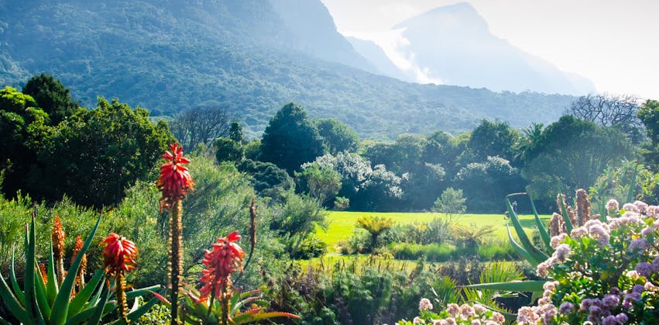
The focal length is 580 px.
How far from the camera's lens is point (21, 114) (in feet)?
102

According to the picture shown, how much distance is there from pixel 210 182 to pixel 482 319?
49.1 feet

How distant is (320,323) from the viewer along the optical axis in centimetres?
994

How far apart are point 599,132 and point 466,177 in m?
13.4

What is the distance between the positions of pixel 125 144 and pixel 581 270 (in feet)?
79.0

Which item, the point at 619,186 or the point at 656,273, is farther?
the point at 619,186

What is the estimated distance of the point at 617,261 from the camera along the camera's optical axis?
132 inches

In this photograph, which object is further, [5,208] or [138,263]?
[5,208]

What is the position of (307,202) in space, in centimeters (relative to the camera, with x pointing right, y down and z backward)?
(-91, 181, -2622)

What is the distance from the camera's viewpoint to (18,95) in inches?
1243

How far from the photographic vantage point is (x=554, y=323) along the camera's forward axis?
3.37 meters

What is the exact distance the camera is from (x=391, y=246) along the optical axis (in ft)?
75.6

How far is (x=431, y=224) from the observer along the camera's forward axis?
25.5 meters

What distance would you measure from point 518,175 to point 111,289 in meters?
49.6

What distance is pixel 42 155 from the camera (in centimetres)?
2652

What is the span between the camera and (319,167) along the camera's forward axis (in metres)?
44.4

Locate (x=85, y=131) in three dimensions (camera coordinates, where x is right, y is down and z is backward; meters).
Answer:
(-9.96, -1.25, -25.65)

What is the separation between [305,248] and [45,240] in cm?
1071

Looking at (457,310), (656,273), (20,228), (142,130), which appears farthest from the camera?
(142,130)

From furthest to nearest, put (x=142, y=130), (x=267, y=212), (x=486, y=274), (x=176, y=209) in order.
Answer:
(x=142, y=130) > (x=267, y=212) > (x=486, y=274) > (x=176, y=209)

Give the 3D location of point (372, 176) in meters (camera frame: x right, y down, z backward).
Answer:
(3.63, 1.18, -48.44)

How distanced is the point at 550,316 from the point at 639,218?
85 cm

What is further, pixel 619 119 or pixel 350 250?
pixel 619 119
